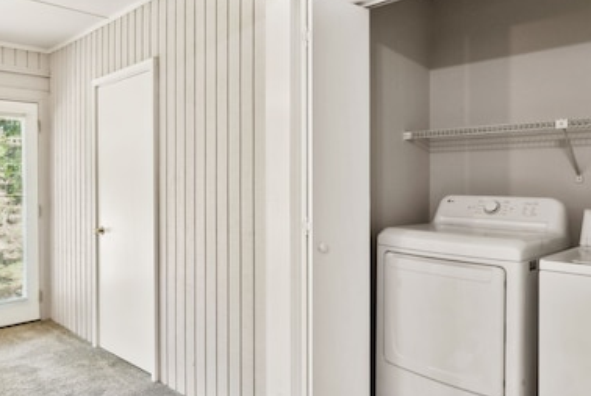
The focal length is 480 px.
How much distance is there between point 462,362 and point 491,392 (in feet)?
0.51

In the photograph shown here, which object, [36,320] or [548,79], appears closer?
[548,79]

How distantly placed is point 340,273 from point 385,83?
1171mm

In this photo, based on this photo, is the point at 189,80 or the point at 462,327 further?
the point at 189,80

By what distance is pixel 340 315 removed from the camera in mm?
2261

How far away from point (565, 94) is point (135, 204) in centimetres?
271

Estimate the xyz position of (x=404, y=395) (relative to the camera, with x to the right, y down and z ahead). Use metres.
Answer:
(0.52, 0.96, 2.40)

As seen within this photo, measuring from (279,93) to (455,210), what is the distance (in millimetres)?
1277

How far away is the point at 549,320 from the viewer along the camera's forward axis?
1954 mm

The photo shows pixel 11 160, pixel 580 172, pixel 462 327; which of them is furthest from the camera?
pixel 11 160

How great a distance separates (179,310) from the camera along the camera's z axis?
9.74ft

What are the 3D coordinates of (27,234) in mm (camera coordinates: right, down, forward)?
(-2498, 334, 4306)

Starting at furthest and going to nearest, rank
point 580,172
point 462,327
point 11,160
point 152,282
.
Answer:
1. point 11,160
2. point 152,282
3. point 580,172
4. point 462,327

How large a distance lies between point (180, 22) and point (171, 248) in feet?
4.62

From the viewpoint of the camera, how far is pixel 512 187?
9.29 feet

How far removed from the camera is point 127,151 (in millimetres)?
3369

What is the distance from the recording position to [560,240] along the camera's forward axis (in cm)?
234

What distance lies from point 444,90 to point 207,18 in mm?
1535

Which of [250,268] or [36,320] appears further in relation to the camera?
[36,320]

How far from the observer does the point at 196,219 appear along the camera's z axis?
2.83 meters

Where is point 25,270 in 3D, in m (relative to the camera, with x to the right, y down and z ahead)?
(-2.51, 0.67, 4.31)

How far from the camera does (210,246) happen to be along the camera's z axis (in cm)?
273

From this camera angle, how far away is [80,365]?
132 inches
